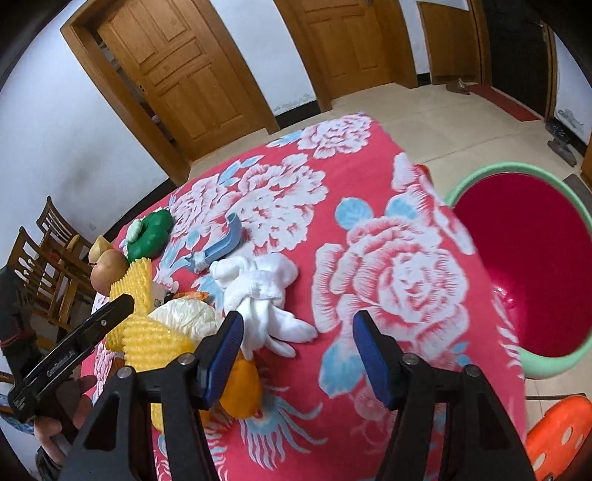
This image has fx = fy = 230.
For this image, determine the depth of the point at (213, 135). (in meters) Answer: 1.69 m
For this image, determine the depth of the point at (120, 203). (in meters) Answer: 1.59 m
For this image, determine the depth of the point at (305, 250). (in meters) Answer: 0.19 m
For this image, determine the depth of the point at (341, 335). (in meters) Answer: 0.14 m
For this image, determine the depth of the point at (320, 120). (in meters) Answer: 1.46 m
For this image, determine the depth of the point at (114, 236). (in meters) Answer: 1.82 m
